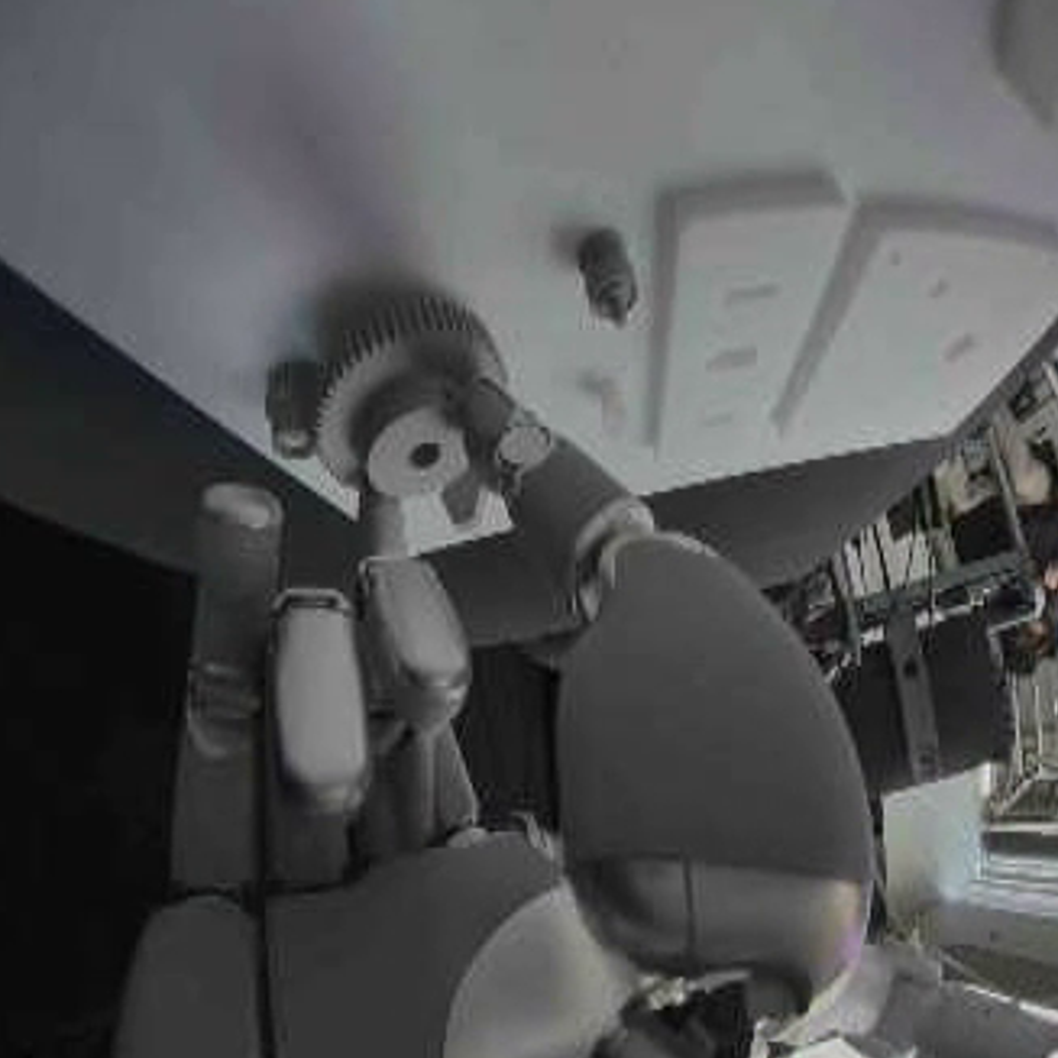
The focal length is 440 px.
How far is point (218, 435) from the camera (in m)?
0.160
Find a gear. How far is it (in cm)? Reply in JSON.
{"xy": [406, 393], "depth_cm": 12.1}
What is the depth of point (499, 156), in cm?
7.9
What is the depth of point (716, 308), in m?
0.115
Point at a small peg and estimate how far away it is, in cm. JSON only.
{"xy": [603, 266], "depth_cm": 9.8}
